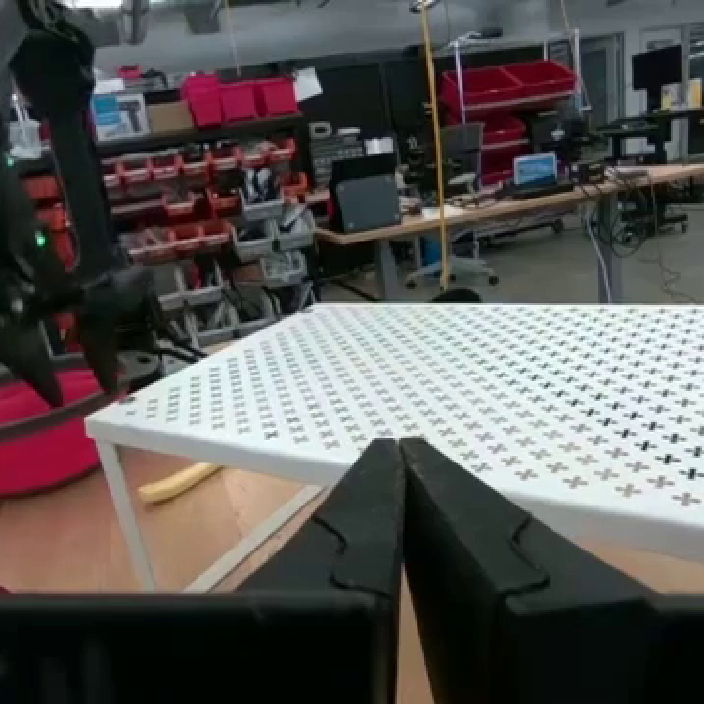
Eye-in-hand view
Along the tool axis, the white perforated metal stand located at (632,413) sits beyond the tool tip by 126 millimetres.
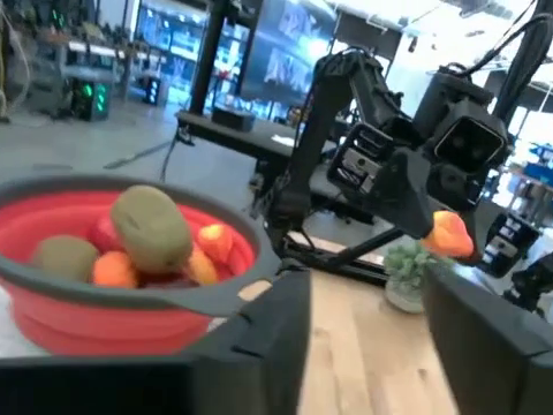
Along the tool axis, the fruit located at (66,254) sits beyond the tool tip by 139 millimetres.
